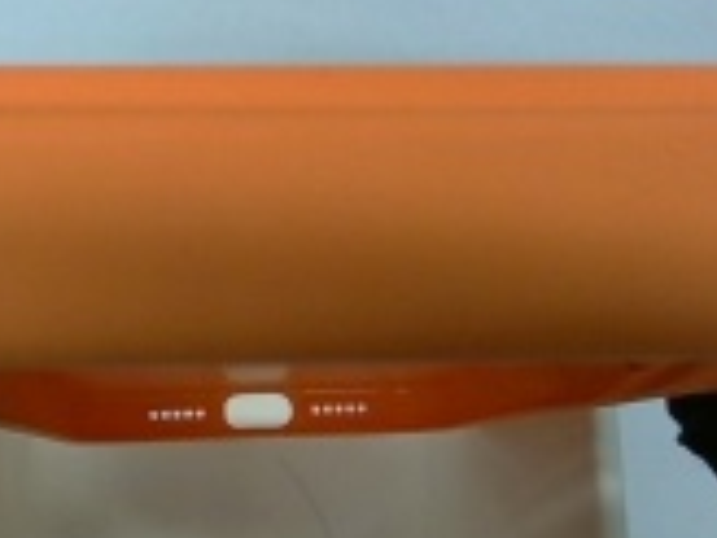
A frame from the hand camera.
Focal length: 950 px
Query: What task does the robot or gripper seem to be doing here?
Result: Handling an orange phone case
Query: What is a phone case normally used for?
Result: Protecting a phone from damage
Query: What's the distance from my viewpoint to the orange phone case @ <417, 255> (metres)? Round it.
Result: 0.05 m.
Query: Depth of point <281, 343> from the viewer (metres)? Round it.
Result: 0.05 m.
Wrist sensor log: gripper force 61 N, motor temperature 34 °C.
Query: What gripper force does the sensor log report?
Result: 61 N
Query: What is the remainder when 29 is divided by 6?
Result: 5
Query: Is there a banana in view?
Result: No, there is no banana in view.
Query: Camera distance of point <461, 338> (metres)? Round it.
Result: 0.05 m.
